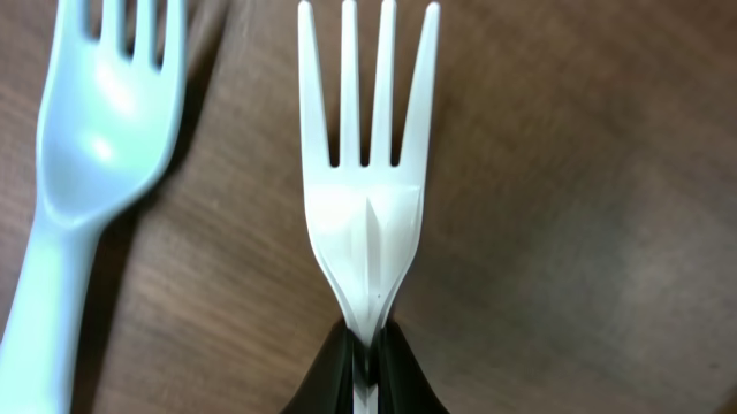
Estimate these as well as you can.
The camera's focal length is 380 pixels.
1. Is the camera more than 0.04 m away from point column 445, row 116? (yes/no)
yes
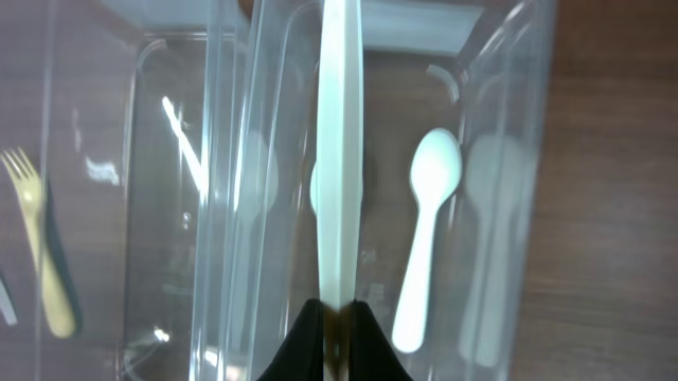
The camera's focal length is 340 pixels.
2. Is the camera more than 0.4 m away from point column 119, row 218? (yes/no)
no
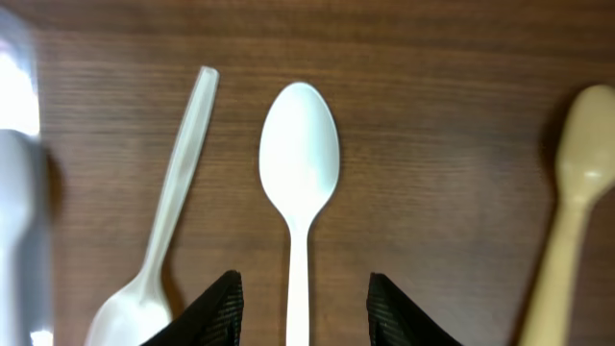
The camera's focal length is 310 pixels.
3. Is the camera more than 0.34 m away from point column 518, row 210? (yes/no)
no
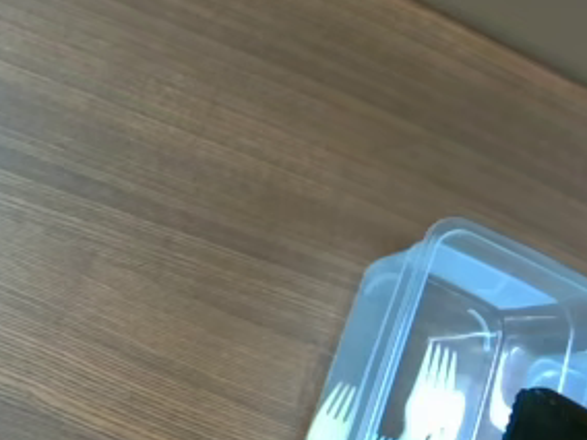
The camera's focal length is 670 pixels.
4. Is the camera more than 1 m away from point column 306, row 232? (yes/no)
no
